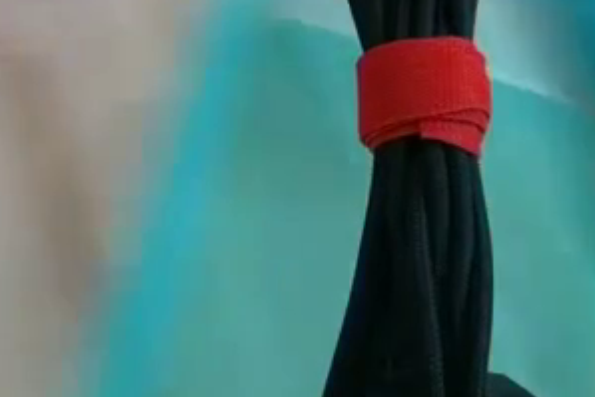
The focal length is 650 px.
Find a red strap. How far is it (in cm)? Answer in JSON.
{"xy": [424, 96], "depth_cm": 9.7}
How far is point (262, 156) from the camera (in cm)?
24.8
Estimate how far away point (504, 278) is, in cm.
26.1
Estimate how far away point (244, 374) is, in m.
0.22
